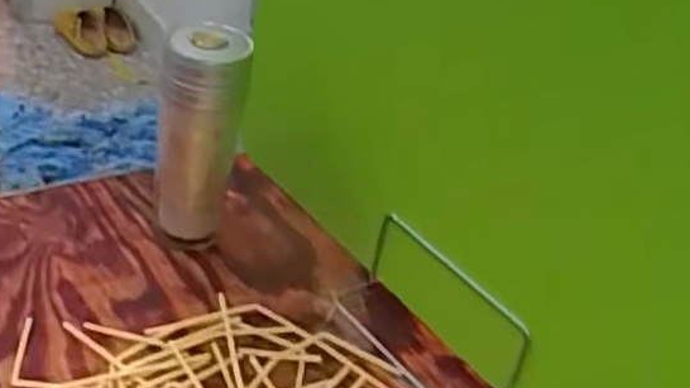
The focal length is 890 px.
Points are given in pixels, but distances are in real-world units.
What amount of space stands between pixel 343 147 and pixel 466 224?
139 mm

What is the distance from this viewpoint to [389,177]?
26.55 inches

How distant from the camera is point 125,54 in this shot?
2174mm

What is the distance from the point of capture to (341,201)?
2.343ft

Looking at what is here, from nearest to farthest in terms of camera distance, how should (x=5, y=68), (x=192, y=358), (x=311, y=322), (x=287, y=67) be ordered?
(x=287, y=67)
(x=192, y=358)
(x=311, y=322)
(x=5, y=68)

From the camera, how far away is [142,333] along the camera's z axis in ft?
2.15

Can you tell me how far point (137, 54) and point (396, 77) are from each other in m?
1.72

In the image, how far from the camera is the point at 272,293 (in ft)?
2.37

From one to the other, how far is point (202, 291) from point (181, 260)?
0.137ft

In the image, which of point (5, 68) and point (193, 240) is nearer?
point (193, 240)

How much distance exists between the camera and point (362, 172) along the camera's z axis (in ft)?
2.20

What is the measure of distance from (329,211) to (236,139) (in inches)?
4.11

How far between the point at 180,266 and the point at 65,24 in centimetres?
165.3

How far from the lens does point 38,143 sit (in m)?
1.12

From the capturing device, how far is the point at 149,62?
2.17 m

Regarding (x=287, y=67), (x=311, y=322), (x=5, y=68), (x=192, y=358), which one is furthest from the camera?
(x=5, y=68)

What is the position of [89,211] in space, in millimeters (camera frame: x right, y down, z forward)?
(-227, 17, 767)

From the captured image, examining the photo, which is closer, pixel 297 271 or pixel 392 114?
pixel 392 114

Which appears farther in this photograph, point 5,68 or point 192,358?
point 5,68

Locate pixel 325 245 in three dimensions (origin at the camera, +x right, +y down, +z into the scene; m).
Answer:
(-0.018, 0.045, 0.783)

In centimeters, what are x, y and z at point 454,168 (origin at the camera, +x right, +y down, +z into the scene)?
(7.7, -1.9, 66.3)

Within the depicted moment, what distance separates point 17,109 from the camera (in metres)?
1.16

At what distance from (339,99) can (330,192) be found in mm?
131
